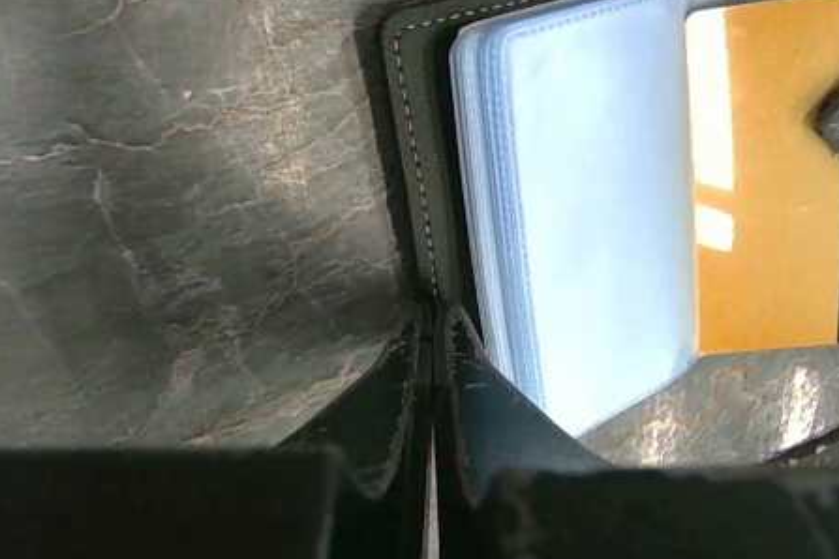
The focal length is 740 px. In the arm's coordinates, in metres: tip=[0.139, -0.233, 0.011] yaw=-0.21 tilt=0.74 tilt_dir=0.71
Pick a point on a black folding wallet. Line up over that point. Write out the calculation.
Black folding wallet: at (417, 36)
Going straight down, the gripper lands at: (422, 319)
Offset right in the image ≈ -0.003 m
Offset up in the image ≈ 0.058 m
Image right, in the arm's axes = (cos(yaw), sin(yaw)) = (cos(-0.21), sin(-0.21)) = (0.978, -0.208)
Image up, in the arm's axes = (-sin(yaw), cos(yaw)) = (0.208, 0.978)
Move = offset right * image right + offset up * image up = -0.003 * (0.978, -0.208) + 0.058 * (0.208, 0.978) = (0.009, 0.057) m
Goal = tip + move = (0.139, -0.233) + (0.009, 0.057) = (0.148, -0.176) m
Distance to move = sqrt(0.009^2 + 0.057^2) = 0.058 m
Already lined up (within 0.02 m)? 0.058 >= 0.02, so no
